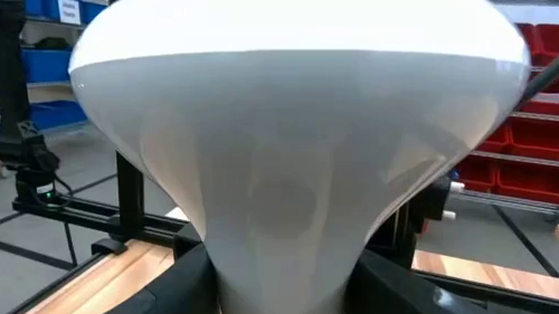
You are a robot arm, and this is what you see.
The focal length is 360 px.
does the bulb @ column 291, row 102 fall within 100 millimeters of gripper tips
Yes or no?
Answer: Yes.
